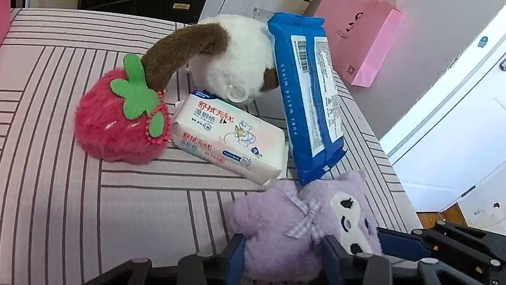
Input: Should I advise someone starting from the blue wipes pack at pixel (301, 51) to search to the right in the image for the white tissue pack at pixel (211, 128)?
Output: no
Input: If a robot that mixes up left and right were told to grab the one on the left in this view, which of the blue wipes pack at pixel (301, 51) or the white tissue pack at pixel (211, 128) would it grab?
Output: the blue wipes pack
